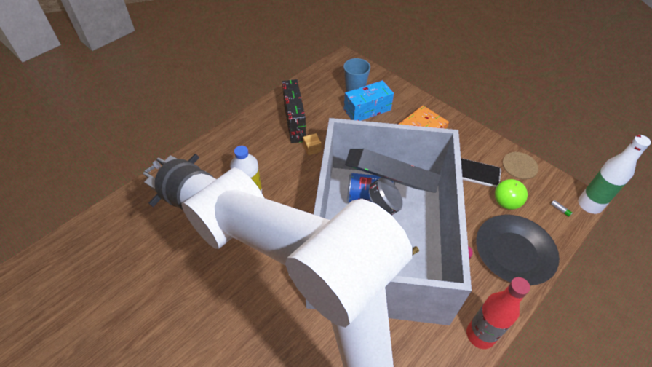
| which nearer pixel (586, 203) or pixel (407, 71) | pixel (586, 203) |
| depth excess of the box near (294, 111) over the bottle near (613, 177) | 17.3 centimeters |
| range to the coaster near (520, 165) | 120.6 centimeters |
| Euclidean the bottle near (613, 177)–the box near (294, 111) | 76.7 centimeters |
